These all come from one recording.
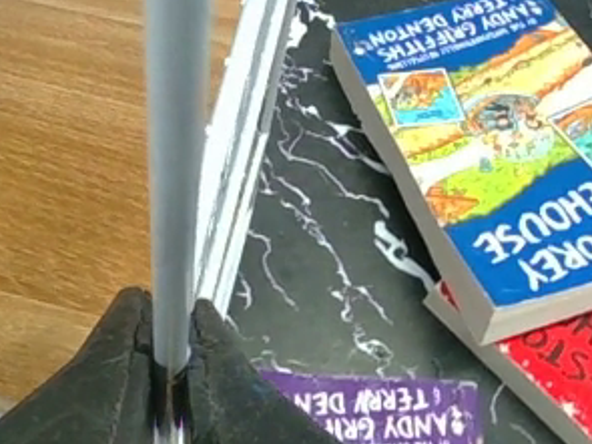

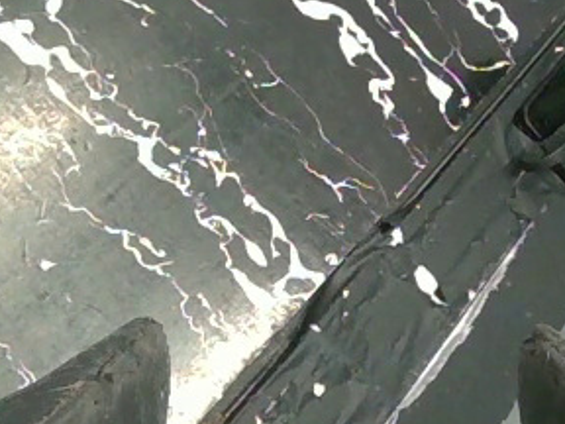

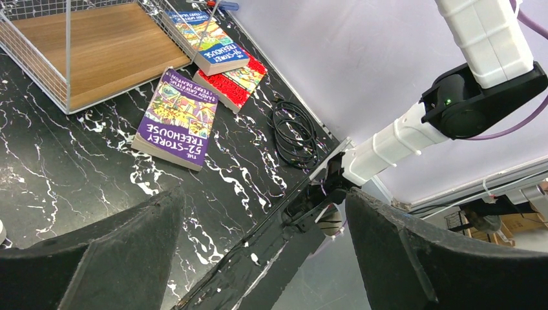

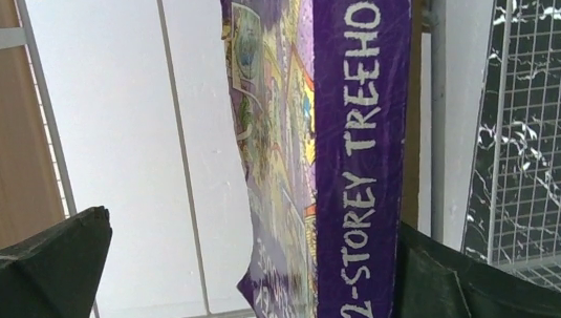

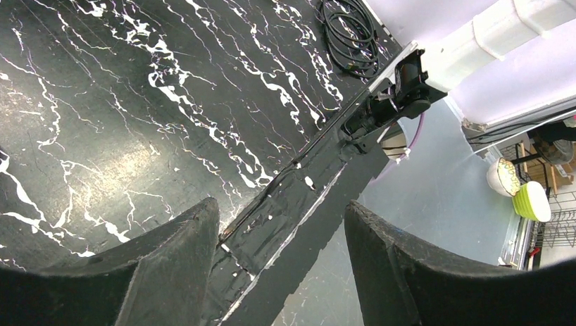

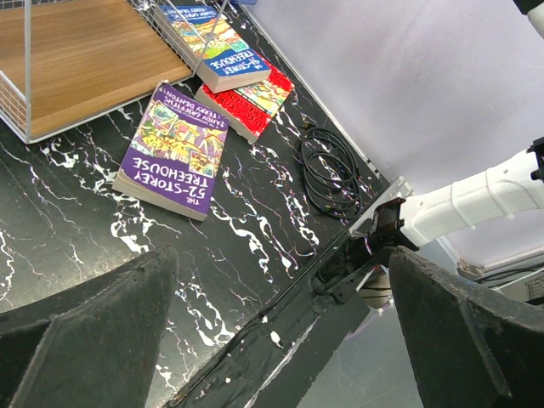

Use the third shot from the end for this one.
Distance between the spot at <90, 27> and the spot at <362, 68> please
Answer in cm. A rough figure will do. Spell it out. Forty-three centimetres.
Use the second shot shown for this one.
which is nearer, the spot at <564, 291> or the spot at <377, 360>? The spot at <377, 360>.
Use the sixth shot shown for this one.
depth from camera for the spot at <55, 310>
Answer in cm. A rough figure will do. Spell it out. Eight centimetres.
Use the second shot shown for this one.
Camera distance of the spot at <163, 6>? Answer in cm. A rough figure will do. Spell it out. Forty-four centimetres.
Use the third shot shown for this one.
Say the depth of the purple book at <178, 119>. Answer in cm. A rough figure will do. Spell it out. Fifty-five centimetres.
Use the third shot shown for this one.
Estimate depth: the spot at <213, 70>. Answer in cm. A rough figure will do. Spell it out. Sixty-five centimetres.
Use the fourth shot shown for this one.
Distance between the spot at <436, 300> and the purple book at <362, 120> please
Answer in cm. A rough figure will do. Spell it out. Four centimetres.
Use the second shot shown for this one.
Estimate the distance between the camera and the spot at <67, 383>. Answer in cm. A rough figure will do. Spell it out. Eleven centimetres.
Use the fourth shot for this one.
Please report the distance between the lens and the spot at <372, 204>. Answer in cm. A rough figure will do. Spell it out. Eight centimetres.
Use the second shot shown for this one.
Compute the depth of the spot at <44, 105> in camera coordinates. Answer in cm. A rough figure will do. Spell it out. Forty centimetres.
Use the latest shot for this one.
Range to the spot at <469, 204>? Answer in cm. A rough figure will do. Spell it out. Forty-seven centimetres.
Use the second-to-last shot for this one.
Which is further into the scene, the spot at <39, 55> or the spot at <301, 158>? The spot at <301, 158>.
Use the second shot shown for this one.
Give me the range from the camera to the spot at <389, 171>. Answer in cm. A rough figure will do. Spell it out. Forty-seven centimetres.
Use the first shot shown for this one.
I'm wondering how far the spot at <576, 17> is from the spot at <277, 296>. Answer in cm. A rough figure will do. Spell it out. Twenty-seven centimetres.
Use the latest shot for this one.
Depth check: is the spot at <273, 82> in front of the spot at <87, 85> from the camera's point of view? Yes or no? No.
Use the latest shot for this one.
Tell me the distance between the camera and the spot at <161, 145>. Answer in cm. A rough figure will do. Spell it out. Fifty-four centimetres.
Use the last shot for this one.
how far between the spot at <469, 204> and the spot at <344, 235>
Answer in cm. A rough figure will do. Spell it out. Twenty-six centimetres.
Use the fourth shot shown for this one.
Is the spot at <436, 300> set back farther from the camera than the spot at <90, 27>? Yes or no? No.
